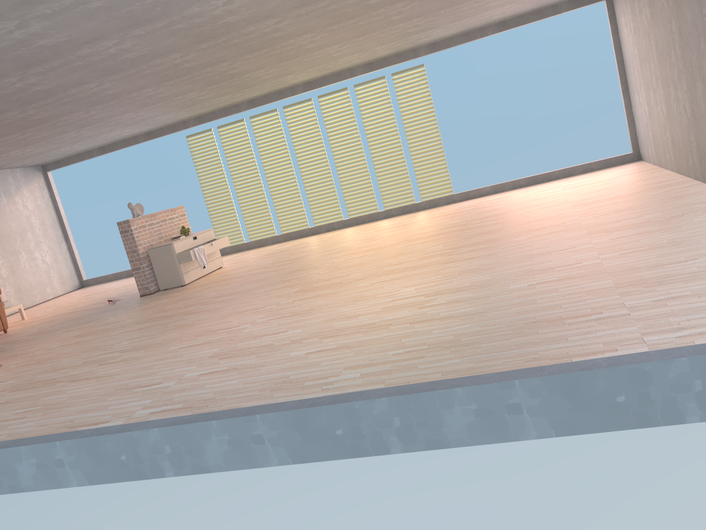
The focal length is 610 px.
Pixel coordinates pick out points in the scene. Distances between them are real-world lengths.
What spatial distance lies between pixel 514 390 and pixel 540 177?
778 centimetres

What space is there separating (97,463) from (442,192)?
784 centimetres

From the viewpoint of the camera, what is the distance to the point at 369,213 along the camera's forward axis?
10296 millimetres

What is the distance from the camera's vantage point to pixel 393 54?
9436 millimetres

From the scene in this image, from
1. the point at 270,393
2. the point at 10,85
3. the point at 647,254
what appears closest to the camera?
the point at 270,393

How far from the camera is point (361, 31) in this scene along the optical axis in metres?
7.16

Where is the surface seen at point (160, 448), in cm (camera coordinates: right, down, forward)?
(-84, 80, 269)

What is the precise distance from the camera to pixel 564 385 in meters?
2.15

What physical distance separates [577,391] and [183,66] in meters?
5.74

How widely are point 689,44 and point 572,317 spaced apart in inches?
145

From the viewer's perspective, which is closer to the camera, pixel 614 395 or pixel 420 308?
pixel 614 395

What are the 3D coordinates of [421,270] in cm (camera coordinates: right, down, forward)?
(59, 5, 522)

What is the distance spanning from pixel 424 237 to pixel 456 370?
431cm

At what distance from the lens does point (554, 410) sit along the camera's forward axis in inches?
85.9

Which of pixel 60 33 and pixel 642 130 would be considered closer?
pixel 60 33

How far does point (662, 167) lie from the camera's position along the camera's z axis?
25.0 ft

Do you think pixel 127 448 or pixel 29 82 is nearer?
pixel 127 448

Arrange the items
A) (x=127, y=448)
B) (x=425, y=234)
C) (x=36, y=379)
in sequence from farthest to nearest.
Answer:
(x=425, y=234) → (x=36, y=379) → (x=127, y=448)

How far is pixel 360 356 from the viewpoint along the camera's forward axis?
11.1ft

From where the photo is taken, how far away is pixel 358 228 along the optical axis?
984cm

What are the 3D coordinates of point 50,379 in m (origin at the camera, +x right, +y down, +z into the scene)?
(-2.38, 0.90, 4.81)

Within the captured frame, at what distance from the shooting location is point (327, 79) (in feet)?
32.6

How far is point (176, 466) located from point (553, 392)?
1.63m
